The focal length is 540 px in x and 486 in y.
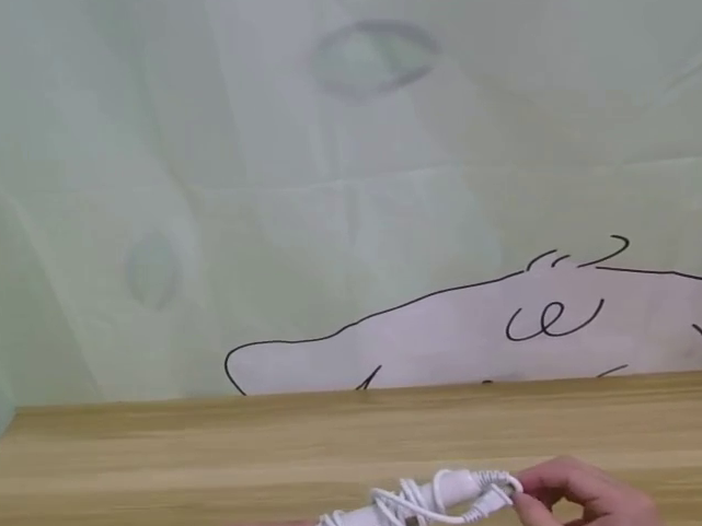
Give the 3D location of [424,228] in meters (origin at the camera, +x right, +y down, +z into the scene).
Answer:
(0.076, -0.040, 0.605)

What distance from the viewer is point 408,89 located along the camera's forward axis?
0.530 m

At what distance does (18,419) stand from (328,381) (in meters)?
0.427

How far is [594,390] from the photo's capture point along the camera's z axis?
71.9cm

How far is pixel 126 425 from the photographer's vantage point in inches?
25.57

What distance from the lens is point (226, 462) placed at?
594mm

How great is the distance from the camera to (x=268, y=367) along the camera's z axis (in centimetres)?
68.8

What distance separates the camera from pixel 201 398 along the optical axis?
0.701 m

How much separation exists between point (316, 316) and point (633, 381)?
0.413 metres

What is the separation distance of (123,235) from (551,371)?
0.566m

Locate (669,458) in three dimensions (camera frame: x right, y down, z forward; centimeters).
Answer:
(32.5, 22.7, 60.1)

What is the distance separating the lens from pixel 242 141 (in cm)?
53.7

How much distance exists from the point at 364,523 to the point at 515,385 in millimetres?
404

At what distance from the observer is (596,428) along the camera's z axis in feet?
2.140

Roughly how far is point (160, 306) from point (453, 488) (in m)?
0.399

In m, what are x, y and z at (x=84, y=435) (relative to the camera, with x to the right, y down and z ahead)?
(-0.342, 0.247, 0.627)

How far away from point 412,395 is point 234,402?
239 millimetres

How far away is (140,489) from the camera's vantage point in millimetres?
550
